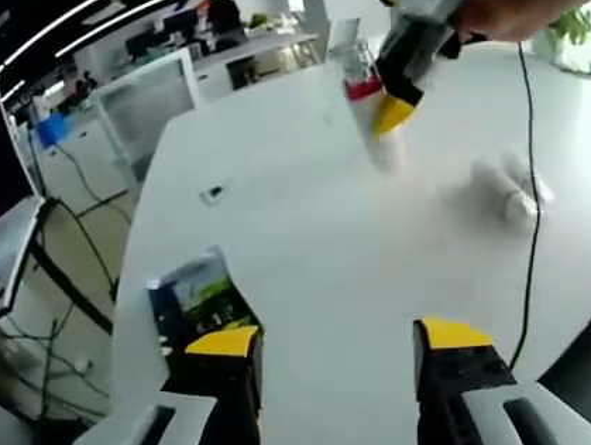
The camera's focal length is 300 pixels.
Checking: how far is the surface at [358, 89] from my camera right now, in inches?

Estimated at 10.1 inches.

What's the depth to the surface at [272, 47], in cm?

Close to 218.2 centimeters.

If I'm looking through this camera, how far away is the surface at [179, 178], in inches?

Approximately 23.3 inches.

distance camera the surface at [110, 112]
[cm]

94.0 centimeters or so.

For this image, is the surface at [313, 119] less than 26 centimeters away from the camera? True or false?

False.

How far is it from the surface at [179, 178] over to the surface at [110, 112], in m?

The distance is about 0.671 meters.

